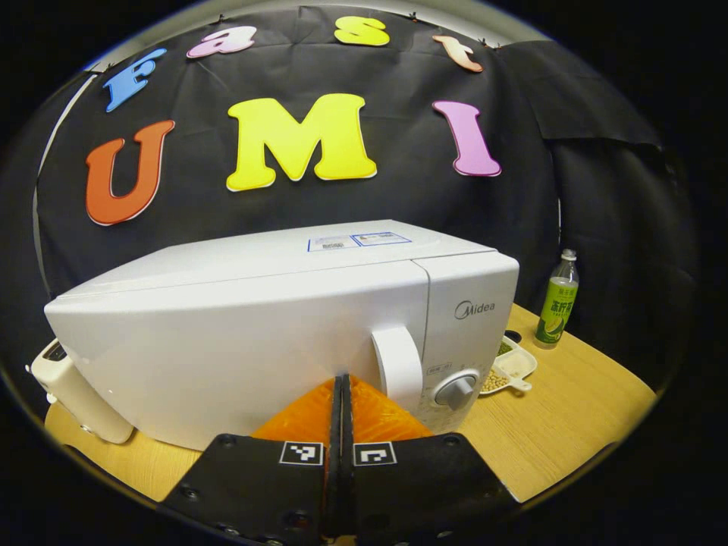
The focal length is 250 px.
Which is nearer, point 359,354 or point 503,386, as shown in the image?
point 359,354

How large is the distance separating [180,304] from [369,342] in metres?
0.10

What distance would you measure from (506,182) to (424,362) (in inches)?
27.72

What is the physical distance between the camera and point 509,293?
14.0 cm

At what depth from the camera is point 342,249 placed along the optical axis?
0.18 m

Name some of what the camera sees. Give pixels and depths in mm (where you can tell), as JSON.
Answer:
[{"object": "table", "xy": [562, 418]}, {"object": "microwave", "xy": [289, 318], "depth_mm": 112}, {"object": "door", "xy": [228, 356], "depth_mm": 110}]

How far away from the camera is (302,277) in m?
0.12

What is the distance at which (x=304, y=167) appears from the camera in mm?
480

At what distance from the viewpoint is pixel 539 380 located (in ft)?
0.90

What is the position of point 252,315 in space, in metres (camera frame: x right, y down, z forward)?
(-0.054, 0.024, 0.107)

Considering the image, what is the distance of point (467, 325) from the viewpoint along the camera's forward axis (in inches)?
5.50

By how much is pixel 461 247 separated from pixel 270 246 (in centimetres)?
16.0

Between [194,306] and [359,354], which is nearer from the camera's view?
[194,306]

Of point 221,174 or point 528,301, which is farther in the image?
point 528,301

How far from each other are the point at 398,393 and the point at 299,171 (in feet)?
1.70

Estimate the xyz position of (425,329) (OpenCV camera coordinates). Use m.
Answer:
(0.036, 0.036, 0.132)

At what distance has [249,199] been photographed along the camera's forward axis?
460 mm

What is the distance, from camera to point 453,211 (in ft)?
1.91
